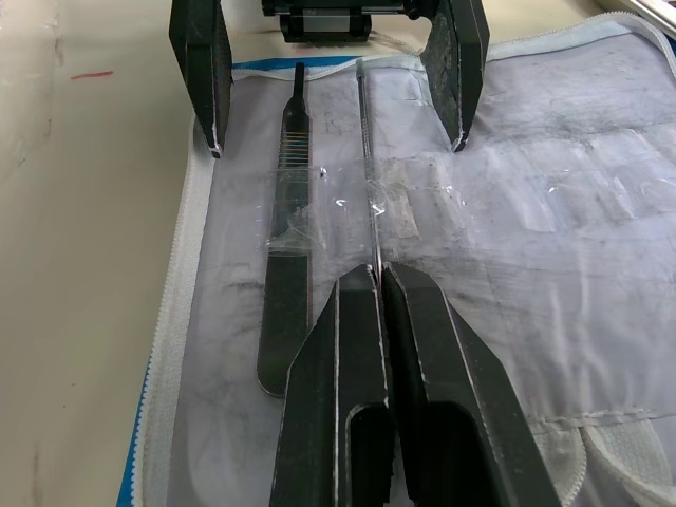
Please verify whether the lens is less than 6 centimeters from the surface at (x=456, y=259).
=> No.
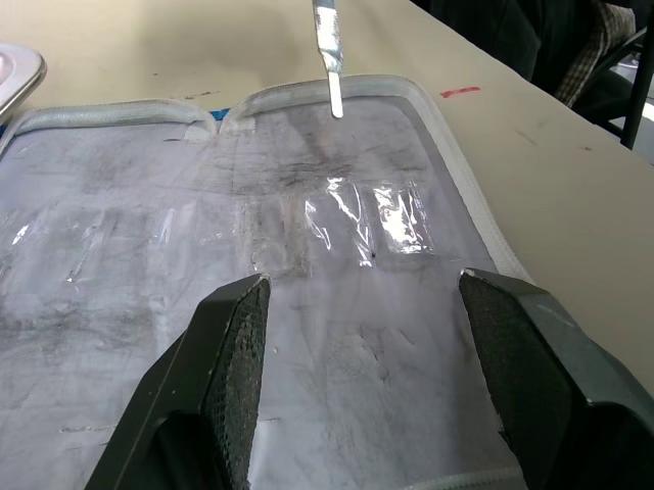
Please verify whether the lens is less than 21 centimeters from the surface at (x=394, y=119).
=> Yes.
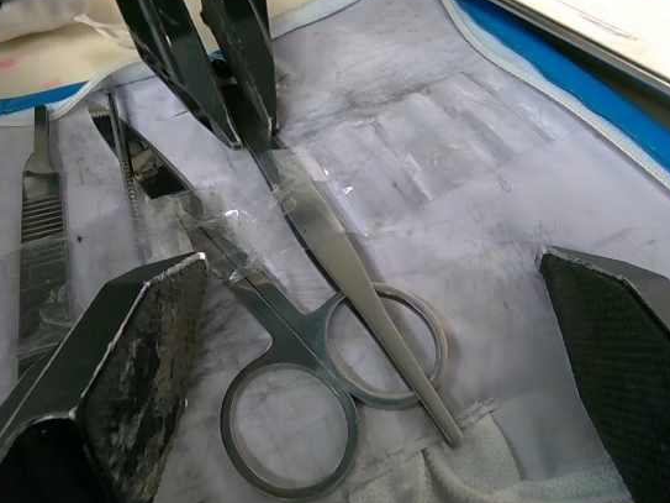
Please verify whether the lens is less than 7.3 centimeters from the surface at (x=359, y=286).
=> No.
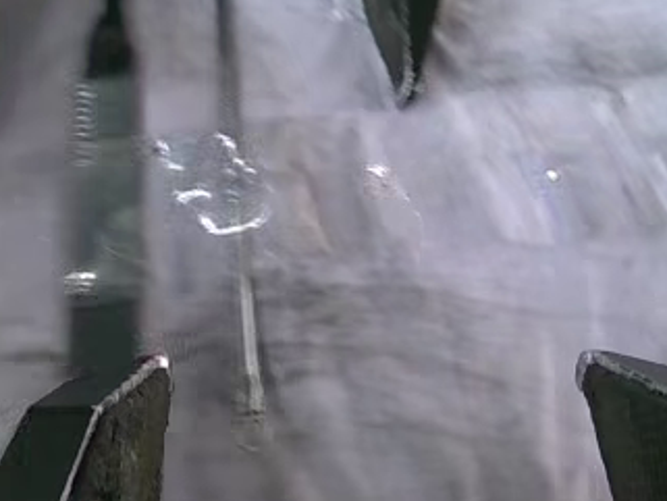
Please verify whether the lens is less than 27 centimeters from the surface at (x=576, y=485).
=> Yes.
